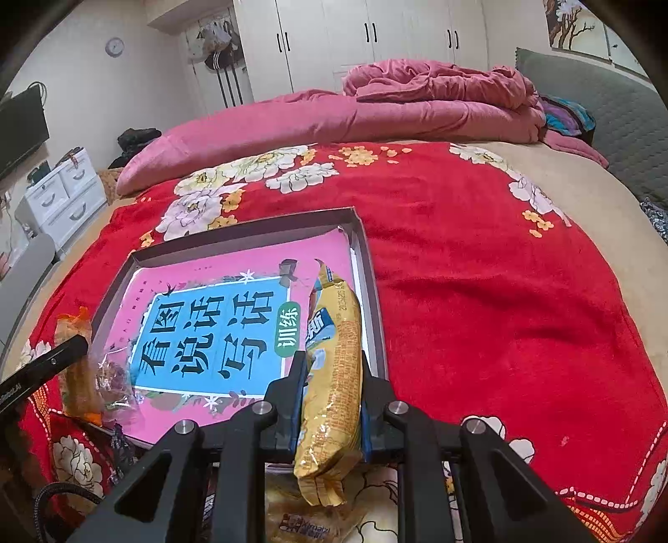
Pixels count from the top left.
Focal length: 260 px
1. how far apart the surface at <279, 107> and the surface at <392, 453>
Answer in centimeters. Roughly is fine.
about 73cm
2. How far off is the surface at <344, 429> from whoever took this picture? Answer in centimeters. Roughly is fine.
about 7cm
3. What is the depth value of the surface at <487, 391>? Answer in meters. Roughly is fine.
about 0.14m
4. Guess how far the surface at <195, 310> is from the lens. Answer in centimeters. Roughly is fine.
about 22cm
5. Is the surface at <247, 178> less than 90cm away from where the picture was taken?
yes
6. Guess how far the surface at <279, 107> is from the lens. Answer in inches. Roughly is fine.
about 21in
